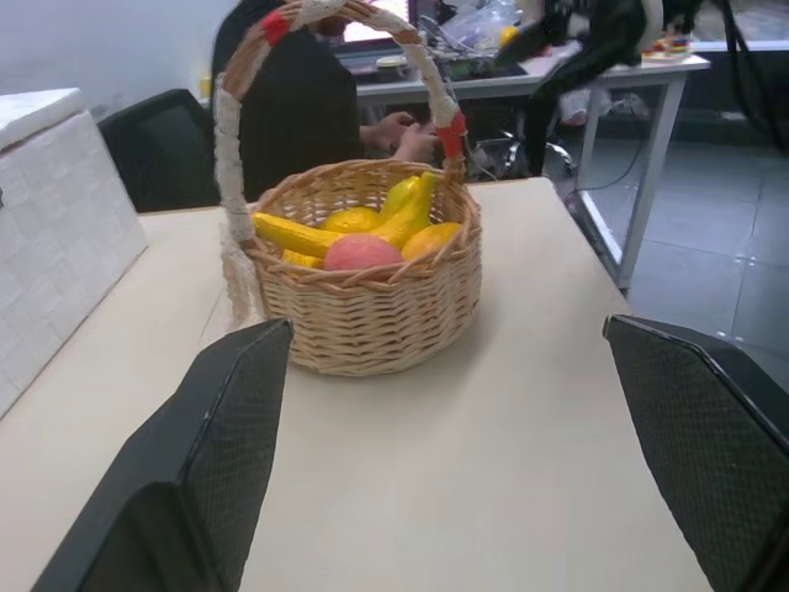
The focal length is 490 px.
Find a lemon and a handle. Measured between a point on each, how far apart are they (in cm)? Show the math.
Lemon: at (358, 218), depth ≈ 42.6 cm
Handle: at (228, 178), depth ≈ 28.3 cm
Difference in the image plane ≈ 6.5 cm
Depth difference = 42.6 − 28.3 = 14.3 cm
Distance = √(difference in the image plane² + depth difference²) = √(6.5² + 14.3²) = 15.7 cm
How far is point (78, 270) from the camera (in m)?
0.494
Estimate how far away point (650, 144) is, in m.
1.262
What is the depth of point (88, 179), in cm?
50.9
